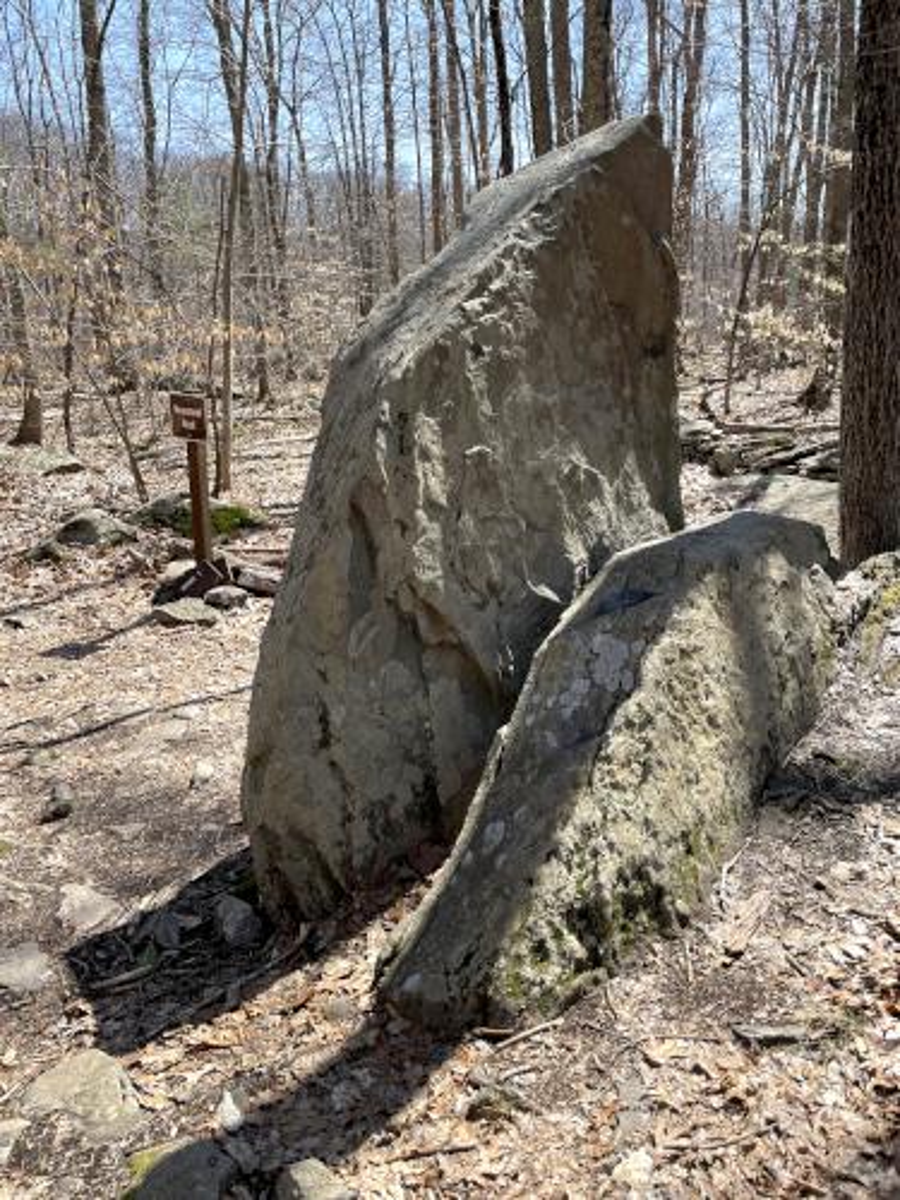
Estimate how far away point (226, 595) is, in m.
8.145
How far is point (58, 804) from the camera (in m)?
5.156
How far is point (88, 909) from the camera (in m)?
4.305
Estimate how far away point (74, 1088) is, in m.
3.070
